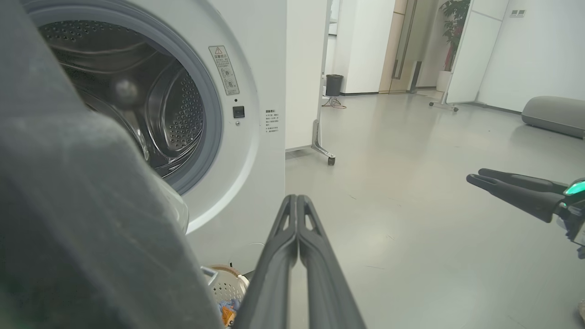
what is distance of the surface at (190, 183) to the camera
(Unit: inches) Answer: Roughly 17 in.
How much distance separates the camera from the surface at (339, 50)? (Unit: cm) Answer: Depth: 326 cm.
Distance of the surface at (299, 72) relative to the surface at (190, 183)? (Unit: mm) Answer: approx 914 mm
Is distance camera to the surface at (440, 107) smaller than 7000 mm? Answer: yes
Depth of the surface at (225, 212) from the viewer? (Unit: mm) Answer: I'd estimate 475 mm.
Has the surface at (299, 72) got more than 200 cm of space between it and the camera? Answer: no
